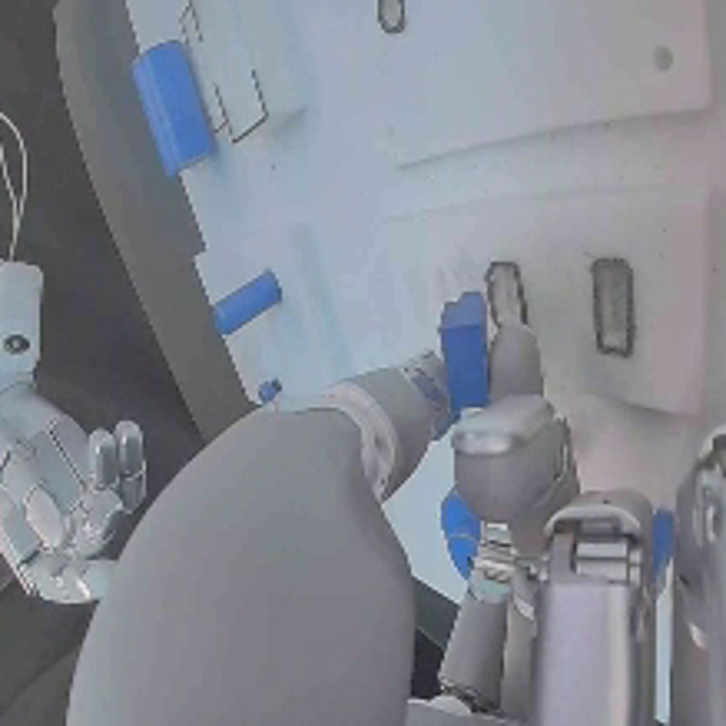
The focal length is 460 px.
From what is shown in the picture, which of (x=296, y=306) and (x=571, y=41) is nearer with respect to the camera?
(x=571, y=41)

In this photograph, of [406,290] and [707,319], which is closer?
[707,319]

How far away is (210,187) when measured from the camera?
290mm

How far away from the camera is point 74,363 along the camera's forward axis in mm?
962

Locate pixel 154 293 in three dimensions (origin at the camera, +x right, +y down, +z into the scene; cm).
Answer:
(-26.8, -7.7, 55.1)

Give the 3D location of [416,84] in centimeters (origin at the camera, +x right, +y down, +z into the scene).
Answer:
(1.5, -7.1, 13.4)

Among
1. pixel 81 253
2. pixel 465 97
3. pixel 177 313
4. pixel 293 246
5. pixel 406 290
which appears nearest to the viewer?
pixel 465 97

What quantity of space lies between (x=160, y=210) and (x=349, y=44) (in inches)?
12.51

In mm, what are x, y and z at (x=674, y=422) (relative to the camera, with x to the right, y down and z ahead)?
(93, 12, 113)

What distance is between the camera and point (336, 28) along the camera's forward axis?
0.151 meters

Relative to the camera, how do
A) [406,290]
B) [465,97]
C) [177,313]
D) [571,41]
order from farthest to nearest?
[177,313]
[406,290]
[465,97]
[571,41]

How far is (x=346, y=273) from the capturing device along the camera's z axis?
211 millimetres

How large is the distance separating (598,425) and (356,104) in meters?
0.127

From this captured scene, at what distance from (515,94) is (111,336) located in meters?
1.083

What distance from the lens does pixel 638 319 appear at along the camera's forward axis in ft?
0.350

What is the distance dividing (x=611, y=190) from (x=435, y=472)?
15.3 cm

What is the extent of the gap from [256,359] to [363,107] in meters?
0.194

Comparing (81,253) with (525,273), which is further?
(81,253)

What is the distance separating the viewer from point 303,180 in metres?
0.208

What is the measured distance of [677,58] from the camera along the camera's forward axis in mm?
76

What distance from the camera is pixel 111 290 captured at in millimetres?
950

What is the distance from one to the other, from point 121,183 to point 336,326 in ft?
1.297

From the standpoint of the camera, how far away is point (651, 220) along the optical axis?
95 millimetres
